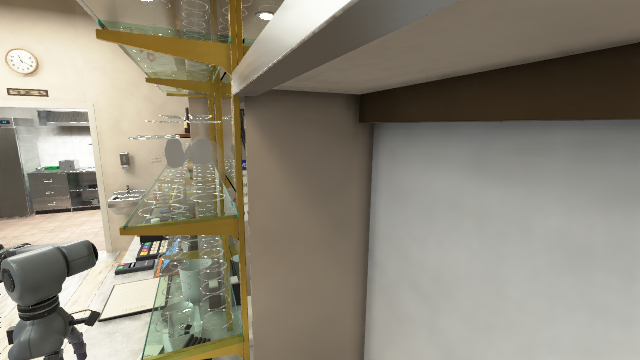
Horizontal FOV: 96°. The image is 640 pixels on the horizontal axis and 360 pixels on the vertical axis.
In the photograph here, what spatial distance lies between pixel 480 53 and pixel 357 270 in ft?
1.805

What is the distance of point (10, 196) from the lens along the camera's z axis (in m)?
5.763

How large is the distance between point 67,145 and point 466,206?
8.639 meters

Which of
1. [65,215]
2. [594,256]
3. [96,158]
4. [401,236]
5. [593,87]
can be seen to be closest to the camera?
[593,87]

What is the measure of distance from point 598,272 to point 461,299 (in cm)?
19.6

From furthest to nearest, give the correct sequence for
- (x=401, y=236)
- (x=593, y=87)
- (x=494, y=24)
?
(x=401, y=236)
(x=593, y=87)
(x=494, y=24)

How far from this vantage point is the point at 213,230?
0.566 metres

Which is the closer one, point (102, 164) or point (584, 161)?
point (584, 161)

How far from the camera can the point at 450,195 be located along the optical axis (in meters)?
0.463

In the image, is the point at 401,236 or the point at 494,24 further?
the point at 401,236

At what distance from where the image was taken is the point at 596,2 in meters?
0.160

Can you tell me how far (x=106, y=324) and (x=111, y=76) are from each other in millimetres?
3996

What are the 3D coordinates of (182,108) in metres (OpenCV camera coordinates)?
(-2.086, -1.085, 4.395)

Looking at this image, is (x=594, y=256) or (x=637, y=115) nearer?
(x=637, y=115)

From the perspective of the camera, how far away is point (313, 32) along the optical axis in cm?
17.1

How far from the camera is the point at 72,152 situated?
666.9 cm

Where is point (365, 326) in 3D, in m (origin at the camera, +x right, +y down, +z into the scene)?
(0.116, 0.374, 0.739)

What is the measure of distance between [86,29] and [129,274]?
3909 mm

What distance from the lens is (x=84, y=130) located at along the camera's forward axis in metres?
6.687

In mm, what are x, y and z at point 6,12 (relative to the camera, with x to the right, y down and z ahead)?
(-3774, -2017, 3488)

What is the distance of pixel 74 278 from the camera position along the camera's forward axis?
360.6 centimetres

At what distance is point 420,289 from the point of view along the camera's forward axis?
0.541 metres

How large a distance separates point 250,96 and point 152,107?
4467 millimetres
